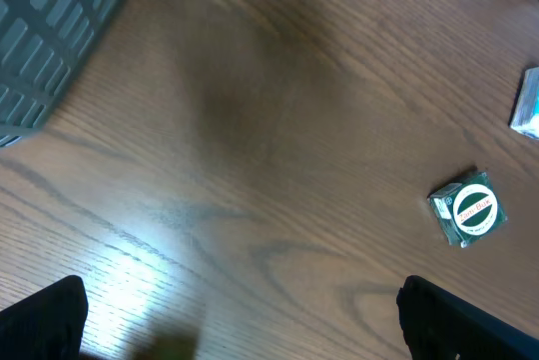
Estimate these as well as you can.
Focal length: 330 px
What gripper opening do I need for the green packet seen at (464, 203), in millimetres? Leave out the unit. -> 68
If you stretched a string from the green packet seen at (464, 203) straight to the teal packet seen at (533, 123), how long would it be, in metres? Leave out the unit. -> 0.121
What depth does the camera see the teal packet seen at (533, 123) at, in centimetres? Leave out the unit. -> 35.7
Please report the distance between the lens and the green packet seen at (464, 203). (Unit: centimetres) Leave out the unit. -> 35.0
